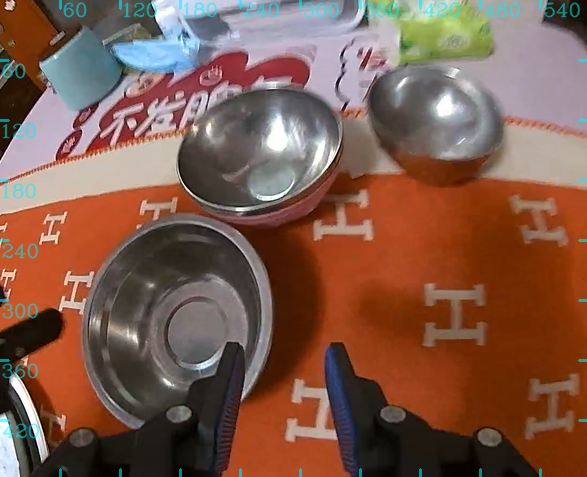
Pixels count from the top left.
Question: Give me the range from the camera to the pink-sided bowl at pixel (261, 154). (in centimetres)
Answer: 25.6

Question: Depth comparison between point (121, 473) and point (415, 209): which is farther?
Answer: point (415, 209)

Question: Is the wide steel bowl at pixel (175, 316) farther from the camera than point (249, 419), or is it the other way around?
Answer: wide steel bowl at pixel (175, 316)

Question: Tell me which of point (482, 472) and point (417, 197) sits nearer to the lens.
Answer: point (482, 472)

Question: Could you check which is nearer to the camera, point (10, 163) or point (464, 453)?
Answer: point (464, 453)

